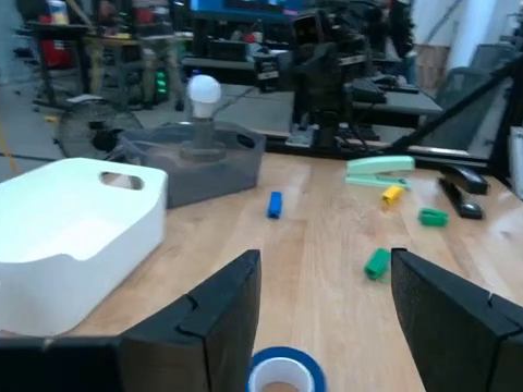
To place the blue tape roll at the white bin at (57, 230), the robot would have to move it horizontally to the left in the image.
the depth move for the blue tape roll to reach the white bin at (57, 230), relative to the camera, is farther
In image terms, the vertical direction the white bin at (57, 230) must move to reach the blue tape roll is down.
